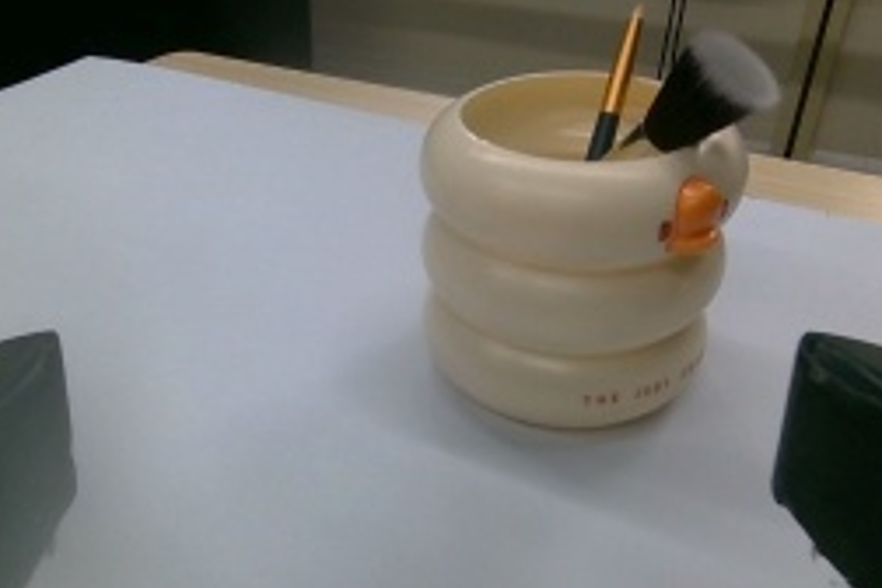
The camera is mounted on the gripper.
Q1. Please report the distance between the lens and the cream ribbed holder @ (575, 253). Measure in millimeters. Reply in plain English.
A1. In this image, the depth of the cream ribbed holder @ (575, 253) is roughly 219 mm.

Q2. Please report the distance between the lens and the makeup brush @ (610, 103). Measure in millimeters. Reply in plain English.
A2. In this image, the depth of the makeup brush @ (610, 103) is roughly 265 mm.

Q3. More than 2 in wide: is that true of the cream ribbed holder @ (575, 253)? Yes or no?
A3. yes

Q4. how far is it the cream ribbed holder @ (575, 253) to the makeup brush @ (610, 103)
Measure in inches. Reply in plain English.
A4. distance from the cream ribbed holder @ (575, 253) to the makeup brush @ (610, 103) is roughly 3.0 in

